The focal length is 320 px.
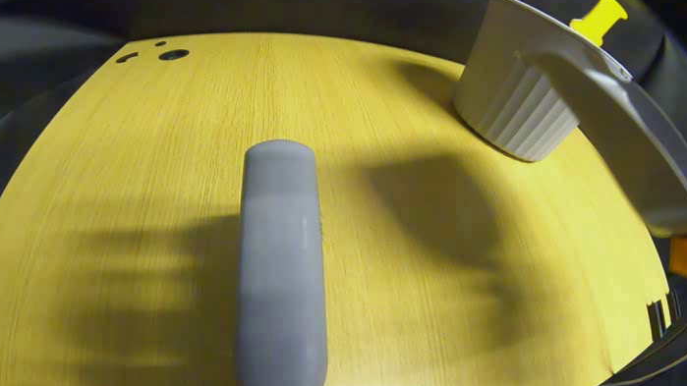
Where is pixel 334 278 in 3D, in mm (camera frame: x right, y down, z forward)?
(-5, 67, 210)

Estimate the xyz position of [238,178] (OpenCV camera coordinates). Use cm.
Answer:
(-8.5, -1.6, 24.7)

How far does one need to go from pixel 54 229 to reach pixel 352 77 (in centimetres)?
38.6

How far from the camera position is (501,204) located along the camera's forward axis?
30.7 cm

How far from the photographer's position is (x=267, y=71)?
0.37 metres

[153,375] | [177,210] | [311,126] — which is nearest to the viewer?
[153,375]

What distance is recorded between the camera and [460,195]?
297mm

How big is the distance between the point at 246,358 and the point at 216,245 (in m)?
0.13

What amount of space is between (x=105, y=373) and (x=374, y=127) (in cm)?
34.4

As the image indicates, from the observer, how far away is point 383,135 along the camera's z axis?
0.33 m

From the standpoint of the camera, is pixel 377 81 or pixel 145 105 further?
pixel 377 81

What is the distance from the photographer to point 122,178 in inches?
8.70

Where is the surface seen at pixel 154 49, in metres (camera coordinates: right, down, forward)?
(-0.273, -0.280, 0.388)

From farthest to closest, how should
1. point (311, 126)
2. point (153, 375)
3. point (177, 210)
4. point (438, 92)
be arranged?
point (438, 92), point (311, 126), point (177, 210), point (153, 375)

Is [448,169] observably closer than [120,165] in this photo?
No

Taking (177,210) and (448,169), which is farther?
(448,169)

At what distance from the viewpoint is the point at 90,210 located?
19.6 centimetres

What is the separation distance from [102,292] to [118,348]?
1.88 inches

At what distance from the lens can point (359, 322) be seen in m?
0.19

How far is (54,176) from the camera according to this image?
8.19 inches

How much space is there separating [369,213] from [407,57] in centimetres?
38.7

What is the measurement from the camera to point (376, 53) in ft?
1.55

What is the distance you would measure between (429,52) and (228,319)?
587mm
